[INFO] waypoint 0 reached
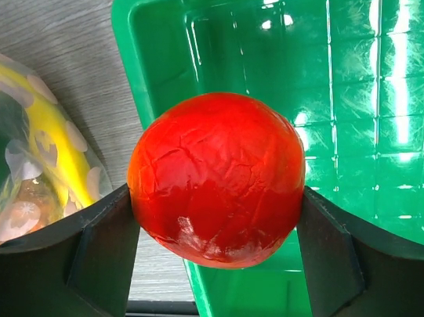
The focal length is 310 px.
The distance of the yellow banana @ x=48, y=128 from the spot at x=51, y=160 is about 0.9 inches.
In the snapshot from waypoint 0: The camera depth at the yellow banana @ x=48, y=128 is 8.4 inches.
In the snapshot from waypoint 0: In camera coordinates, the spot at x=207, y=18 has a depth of 7.5 inches.
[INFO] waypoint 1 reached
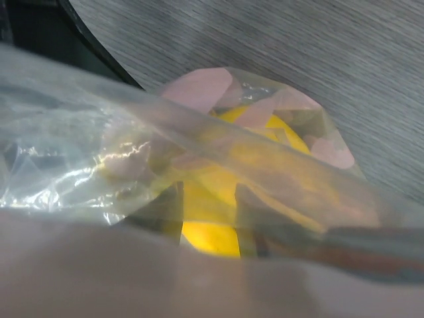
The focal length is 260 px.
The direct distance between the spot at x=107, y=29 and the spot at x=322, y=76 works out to 6.3 inches.
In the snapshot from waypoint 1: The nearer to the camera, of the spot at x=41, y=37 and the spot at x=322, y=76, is the spot at x=41, y=37.
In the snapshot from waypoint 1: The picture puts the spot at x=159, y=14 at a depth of 7.2 inches.
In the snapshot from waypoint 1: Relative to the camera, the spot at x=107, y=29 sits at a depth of 7.7 inches.
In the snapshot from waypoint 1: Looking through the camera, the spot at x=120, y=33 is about 7.6 inches away.
